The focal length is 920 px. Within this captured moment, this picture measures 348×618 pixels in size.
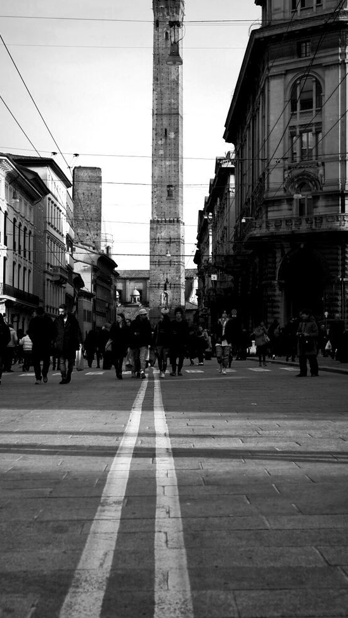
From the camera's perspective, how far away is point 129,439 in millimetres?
8816

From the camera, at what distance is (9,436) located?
30.2 ft

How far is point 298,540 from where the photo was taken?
458cm

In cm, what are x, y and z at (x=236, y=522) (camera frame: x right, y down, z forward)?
(34, 116, 503)

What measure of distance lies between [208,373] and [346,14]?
94.5 feet

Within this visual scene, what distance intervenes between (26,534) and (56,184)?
76297 mm

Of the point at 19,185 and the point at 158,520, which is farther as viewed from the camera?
the point at 19,185

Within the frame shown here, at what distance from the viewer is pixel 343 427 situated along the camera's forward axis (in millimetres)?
9791

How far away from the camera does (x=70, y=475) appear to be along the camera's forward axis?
6.64m

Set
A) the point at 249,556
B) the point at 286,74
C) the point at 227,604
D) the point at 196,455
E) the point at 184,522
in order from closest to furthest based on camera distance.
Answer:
the point at 227,604 → the point at 249,556 → the point at 184,522 → the point at 196,455 → the point at 286,74

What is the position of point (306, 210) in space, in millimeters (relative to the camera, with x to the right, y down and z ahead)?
(7019, -5223, 48783)

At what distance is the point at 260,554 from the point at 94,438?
474 cm

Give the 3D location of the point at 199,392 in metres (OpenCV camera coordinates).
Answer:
(0.45, 1.46, 16.16)

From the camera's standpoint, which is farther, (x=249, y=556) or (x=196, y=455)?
(x=196, y=455)

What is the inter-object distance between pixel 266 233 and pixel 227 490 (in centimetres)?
4314

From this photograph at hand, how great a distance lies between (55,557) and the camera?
4.26 meters

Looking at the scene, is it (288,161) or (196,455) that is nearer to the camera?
(196,455)

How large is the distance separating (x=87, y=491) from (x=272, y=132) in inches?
1821

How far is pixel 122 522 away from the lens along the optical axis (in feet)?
16.6

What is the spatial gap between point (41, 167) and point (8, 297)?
1836cm

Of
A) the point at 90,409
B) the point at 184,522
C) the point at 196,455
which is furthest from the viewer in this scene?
the point at 90,409

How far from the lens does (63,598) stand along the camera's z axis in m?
3.58

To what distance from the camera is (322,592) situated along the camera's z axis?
3.66 m
